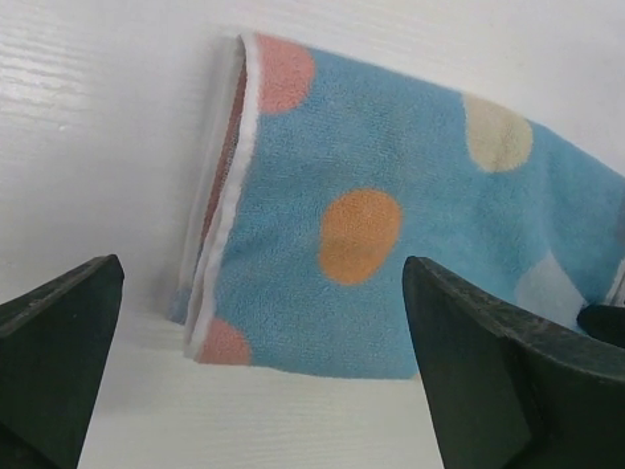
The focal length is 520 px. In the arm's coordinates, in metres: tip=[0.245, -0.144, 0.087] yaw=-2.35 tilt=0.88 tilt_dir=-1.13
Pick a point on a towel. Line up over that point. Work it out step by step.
Towel: at (352, 167)
Spot straight below the gripper: (211, 241)
Error right in the image ≈ 0.059 m
Error up in the image ≈ 0.029 m
Image right, in the arm's axes = (cos(yaw), sin(yaw)) = (cos(-2.35), sin(-2.35)) = (-0.703, -0.711)
Image up, in the arm's axes = (-sin(yaw), cos(yaw)) = (0.711, -0.703)
Move = error right × image right + error up × image up = 0.059 × (-0.703, -0.711) + 0.029 × (0.711, -0.703) = (-0.021, -0.062) m
Goal = tip + move = (0.245, -0.144) + (-0.021, -0.062) = (0.224, -0.206) m
Length of the move = √((-0.021)² + (-0.062)²) = 0.065 m
Lined up to begin with (within 0.02 m)? 0.065 ≥ 0.02, so no
